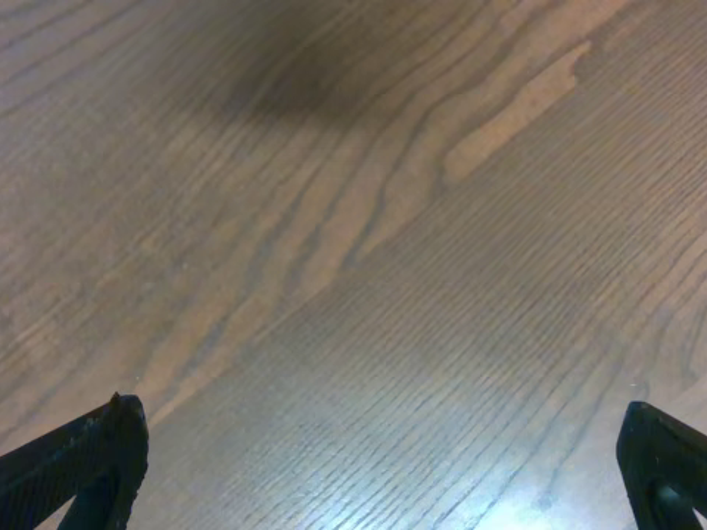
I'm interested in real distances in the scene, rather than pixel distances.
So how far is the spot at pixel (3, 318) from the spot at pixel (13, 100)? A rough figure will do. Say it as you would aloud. Thirteen centimetres
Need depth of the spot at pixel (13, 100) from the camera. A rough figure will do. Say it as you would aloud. Twenty-nine centimetres
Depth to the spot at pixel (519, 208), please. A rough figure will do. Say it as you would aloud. Twenty-eight centimetres
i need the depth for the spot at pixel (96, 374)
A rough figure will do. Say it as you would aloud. Twenty-eight centimetres
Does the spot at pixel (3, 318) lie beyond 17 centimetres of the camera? Yes
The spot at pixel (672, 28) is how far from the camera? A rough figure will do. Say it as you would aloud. Twenty-eight centimetres
